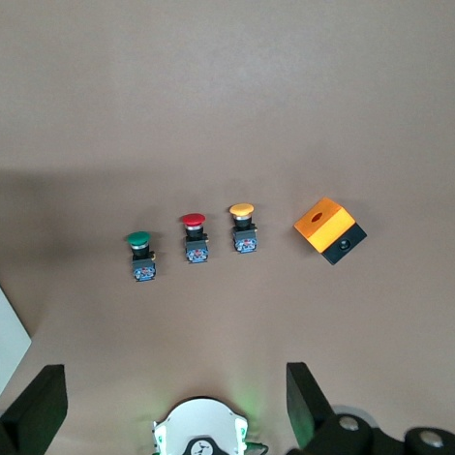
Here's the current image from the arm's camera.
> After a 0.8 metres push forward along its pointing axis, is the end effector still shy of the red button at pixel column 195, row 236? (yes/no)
No.
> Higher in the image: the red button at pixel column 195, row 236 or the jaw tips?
The red button at pixel column 195, row 236.
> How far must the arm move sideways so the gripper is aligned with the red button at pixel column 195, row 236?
Right 0.006 metres.
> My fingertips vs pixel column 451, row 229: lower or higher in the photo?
Lower.
